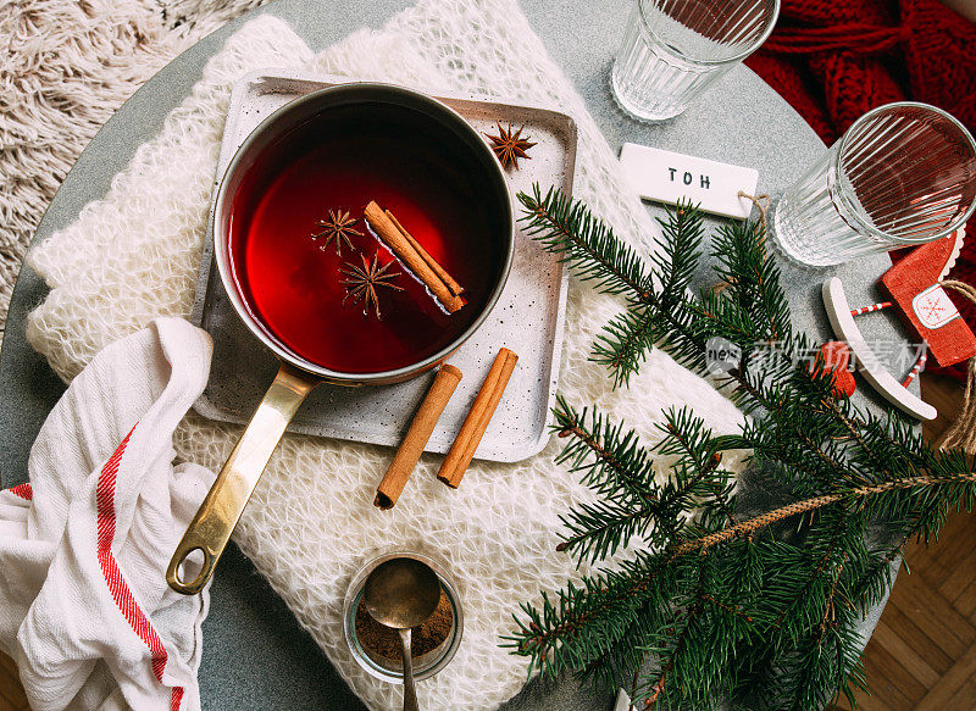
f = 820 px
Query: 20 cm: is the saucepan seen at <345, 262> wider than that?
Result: No.
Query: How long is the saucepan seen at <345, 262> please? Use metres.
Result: 0.271 m.
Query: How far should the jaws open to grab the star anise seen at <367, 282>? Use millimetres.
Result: 31 mm.
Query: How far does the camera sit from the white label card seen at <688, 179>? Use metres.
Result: 0.483 m.
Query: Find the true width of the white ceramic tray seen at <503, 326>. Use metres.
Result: 0.197 m.
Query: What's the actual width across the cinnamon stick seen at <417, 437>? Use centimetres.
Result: 1.1 cm.
